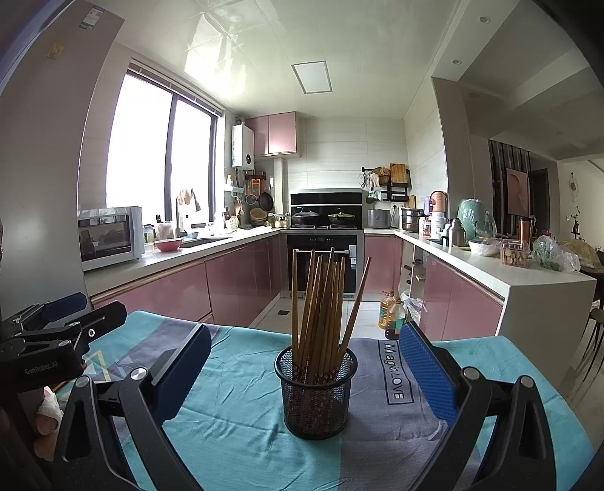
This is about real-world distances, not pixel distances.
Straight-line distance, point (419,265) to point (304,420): 1.672 m.
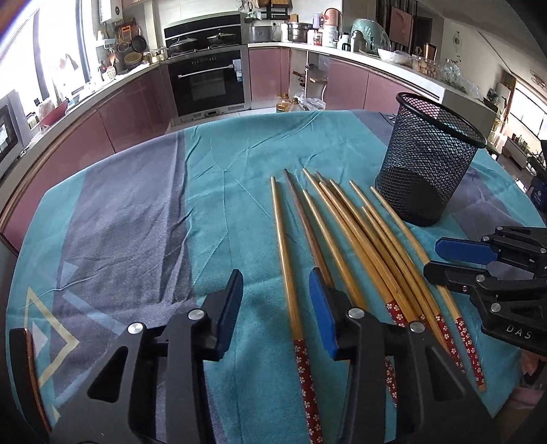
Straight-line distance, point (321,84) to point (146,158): 1.593 m.
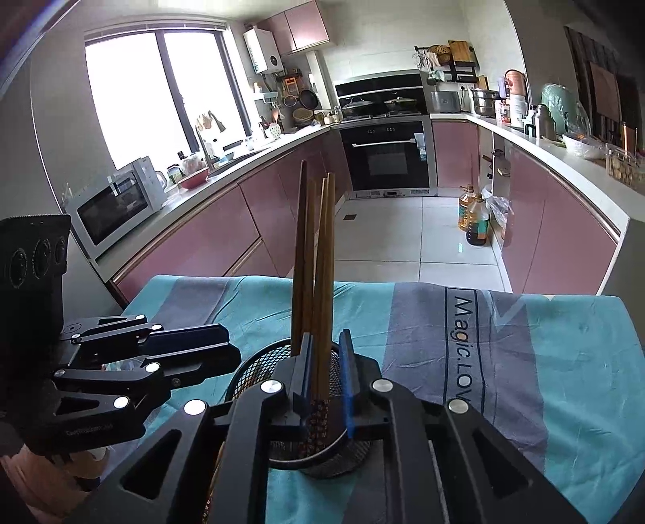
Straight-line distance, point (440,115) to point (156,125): 2.190 m.
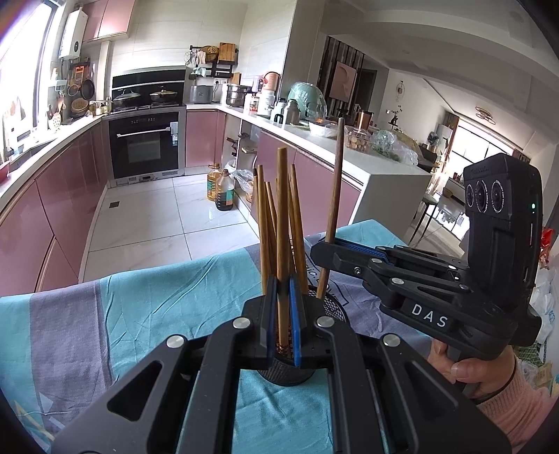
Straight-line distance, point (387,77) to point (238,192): 4.163 m.
